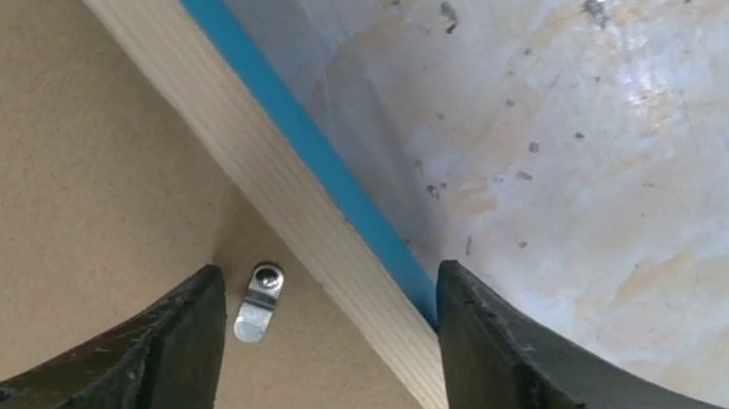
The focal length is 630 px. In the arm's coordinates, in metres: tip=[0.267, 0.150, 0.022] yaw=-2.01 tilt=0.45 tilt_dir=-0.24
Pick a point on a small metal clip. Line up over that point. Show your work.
Small metal clip: pixel (266, 281)
Going straight down, the gripper lands at: (329, 273)
Error right in the image ≈ -0.015 m
Error up in the image ≈ -0.004 m
Image right, in the arm's axes = (cos(yaw), sin(yaw)) = (cos(-2.01), sin(-2.01)) = (-0.425, -0.905)
Image up, in the arm's axes = (-sin(yaw), cos(yaw)) = (0.905, -0.425)
Move = error right × image right + error up × image up = -0.015 × (-0.425, -0.905) + (-0.004) × (0.905, -0.425) = (0.003, 0.015) m
Target = tip + move = (0.267, 0.150) + (0.003, 0.015) = (0.270, 0.165) m
Length of the move = √(0.003² + 0.015²) = 0.015 m
Lined up before the move (within 0.02 m)? 0.015 < 0.02, so yes
